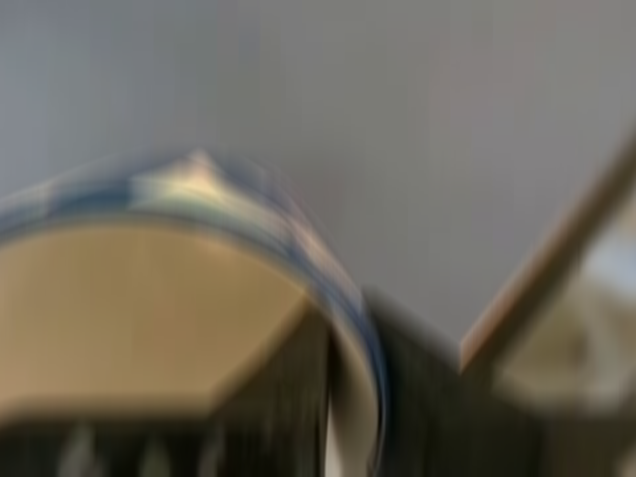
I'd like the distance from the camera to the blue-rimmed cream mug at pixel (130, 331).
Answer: roughly 4.6 inches
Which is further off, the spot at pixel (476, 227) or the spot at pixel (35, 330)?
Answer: the spot at pixel (476, 227)
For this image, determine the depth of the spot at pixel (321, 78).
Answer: roughly 6.5 inches
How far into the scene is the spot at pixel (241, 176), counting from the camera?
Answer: roughly 6.5 inches
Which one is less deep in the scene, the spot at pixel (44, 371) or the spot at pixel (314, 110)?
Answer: the spot at pixel (44, 371)
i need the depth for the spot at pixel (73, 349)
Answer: roughly 4.3 inches
